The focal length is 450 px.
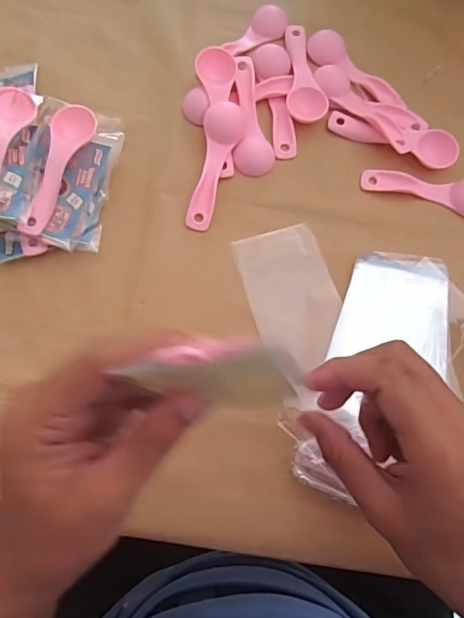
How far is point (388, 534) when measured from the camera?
0.24m

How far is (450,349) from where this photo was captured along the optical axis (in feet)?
1.17

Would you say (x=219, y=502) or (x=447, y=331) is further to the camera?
(x=447, y=331)

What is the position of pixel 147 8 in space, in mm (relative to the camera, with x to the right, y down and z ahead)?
(-84, -299, 448)

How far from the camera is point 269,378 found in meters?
0.34

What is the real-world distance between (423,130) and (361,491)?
12.30 inches

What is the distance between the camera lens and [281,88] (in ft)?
1.31

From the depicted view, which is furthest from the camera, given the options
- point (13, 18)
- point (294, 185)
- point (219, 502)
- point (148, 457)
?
point (13, 18)

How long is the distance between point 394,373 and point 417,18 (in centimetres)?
41.1

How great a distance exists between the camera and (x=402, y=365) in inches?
8.82

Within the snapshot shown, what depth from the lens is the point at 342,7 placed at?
458 millimetres

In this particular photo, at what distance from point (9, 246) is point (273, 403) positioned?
24.2 cm

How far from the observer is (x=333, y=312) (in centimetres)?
35.7

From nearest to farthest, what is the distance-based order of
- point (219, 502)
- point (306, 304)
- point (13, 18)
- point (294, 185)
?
point (219, 502), point (306, 304), point (294, 185), point (13, 18)

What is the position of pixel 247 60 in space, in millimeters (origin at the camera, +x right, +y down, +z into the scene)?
(14, -225, 408)

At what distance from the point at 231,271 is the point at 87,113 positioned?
176 mm

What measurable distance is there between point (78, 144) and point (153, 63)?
12.4 cm

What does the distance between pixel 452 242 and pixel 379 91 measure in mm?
152

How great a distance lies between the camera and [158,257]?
0.37 metres

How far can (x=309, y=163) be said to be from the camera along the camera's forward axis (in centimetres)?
39.6

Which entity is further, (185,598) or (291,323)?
(185,598)

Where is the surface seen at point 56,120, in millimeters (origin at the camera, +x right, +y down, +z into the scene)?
(-142, -152, 365)
